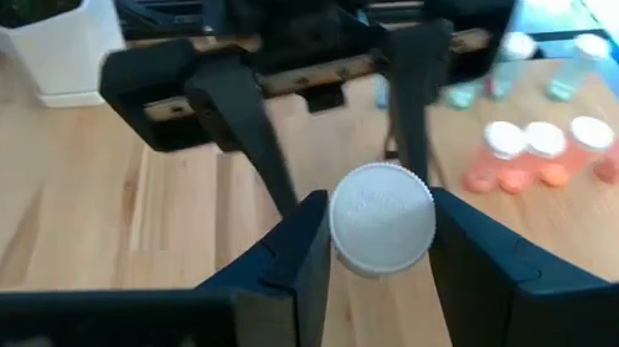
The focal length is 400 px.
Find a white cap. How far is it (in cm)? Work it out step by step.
Location: (382, 202)
Edges: (382, 164), (382, 274)
Span in the image = 274 - 164 = 110 px
Real span ≈ 2.6 cm
Distance = focal length · real span / span in the image = 400 · 2.6 / 110 = 9.5 cm
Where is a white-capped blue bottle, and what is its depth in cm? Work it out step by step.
Location: (592, 48)
Edges: (550, 94), (600, 38)
Span in the image = √((600 - 550)² + (94 - 38)²) = 75 px
Real span ≈ 6.3 cm
Distance = focal length · real span / span in the image = 400 · 6.3 / 75 = 33.6 cm
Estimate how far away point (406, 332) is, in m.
0.384
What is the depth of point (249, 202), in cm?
45.3
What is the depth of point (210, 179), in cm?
46.8
